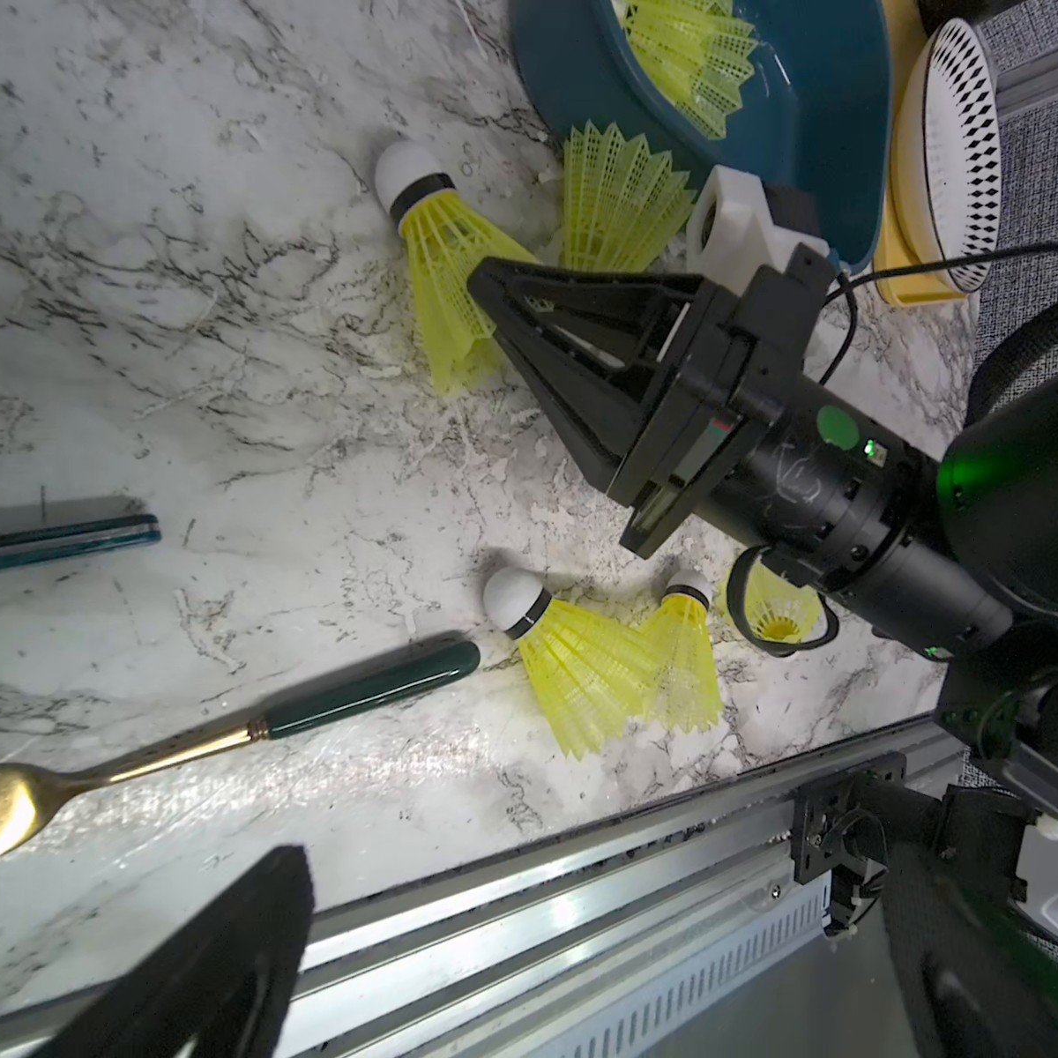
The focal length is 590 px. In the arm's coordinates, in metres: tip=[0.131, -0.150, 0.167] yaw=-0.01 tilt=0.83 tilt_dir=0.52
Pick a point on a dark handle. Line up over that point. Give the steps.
Dark handle: at (90, 779)
Going straight down, the gripper lands at: (283, 663)
Gap right in the picture ~ -0.054 m
Gap up in the picture ~ -0.022 m
Picture right, in the arm's axes = (cos(yaw), sin(yaw)) = (cos(-0.01), sin(-0.01)) = (1.000, -0.010)
Picture up, in the arm's axes = (-sin(yaw), cos(yaw)) = (0.010, 1.000)
Move = gap right * picture right + gap up * picture up = -0.054 * (1.000, -0.010) + (-0.022) * (0.010, 1.000) = (-0.054, -0.021) m
New position = tip + move = (0.131, -0.150) + (-0.054, -0.021) = (0.077, -0.171) m
Length of the move = sqrt((-0.054)**2 + (-0.021)**2) = 0.058 m
Lined up to begin with (within 0.02 m)? 0.058 >= 0.02, so no
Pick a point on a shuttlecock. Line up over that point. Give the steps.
Shuttlecock: at (445, 267)
Going straight down, the gripper lands at: (283, 663)
Gap right in the picture ~ 0.047 m
Gap up in the picture ~ 0.127 m
Picture right, in the arm's axes = (cos(yaw), sin(yaw)) = (cos(-0.01), sin(-0.01)) = (1.000, -0.010)
Picture up, in the arm's axes = (-sin(yaw), cos(yaw)) = (0.010, 1.000)
Move = gap right * picture right + gap up * picture up = 0.047 * (1.000, -0.010) + 0.127 * (0.010, 1.000) = (0.048, 0.127) m
New position = tip + move = (0.131, -0.150) + (0.048, 0.127) = (0.179, -0.023) m
Length of the move = sqrt(0.048**2 + 0.127**2) = 0.136 m
Lined up to begin with (within 0.02 m)? 0.136 >= 0.02, so no
